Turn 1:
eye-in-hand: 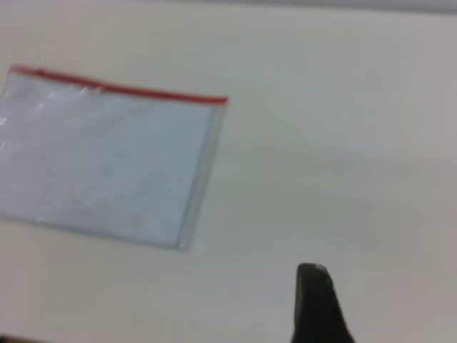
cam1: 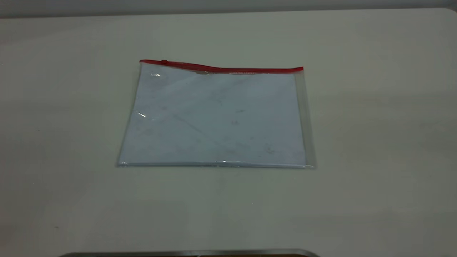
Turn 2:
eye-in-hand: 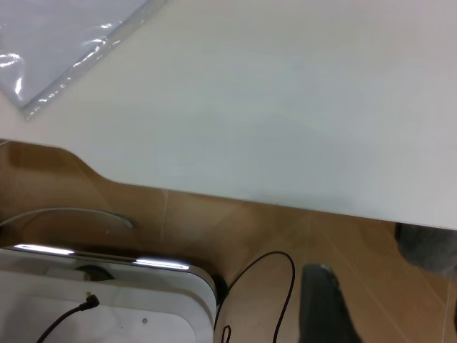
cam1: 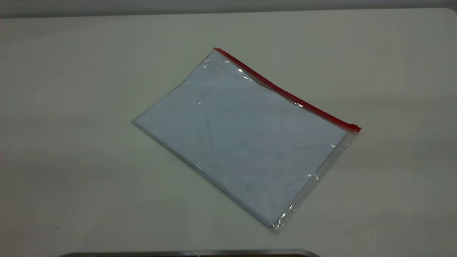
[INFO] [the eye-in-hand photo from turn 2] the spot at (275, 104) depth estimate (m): 0.42
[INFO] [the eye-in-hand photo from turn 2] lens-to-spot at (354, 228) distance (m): 1.22
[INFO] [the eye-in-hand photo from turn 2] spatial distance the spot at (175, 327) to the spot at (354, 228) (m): 0.71
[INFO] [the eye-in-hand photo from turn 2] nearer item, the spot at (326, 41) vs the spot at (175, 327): spot at (326, 41)
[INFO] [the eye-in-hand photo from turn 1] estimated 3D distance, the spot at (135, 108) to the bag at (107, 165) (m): 0.10
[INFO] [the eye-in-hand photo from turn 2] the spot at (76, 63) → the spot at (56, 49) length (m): 0.02
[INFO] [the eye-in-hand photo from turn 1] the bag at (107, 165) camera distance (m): 0.58
